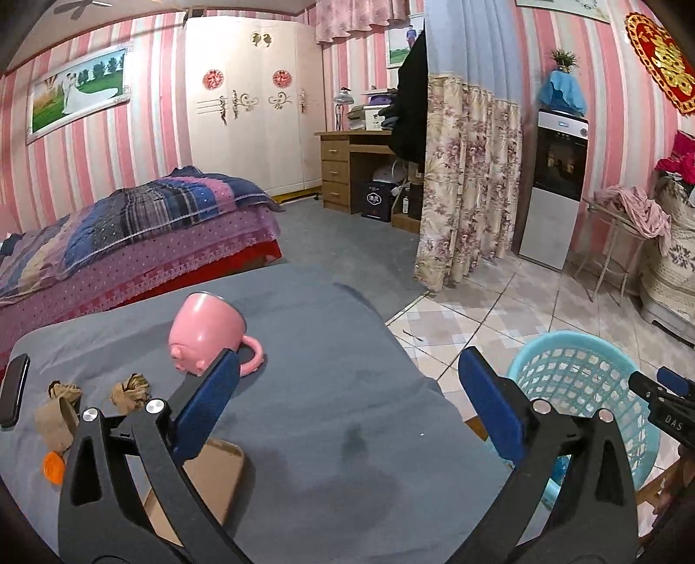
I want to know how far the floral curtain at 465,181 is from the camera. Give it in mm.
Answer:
approximately 1001 millimetres
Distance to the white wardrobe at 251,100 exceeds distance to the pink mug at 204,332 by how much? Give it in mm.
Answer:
approximately 1868 millimetres
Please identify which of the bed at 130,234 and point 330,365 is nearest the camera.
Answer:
point 330,365
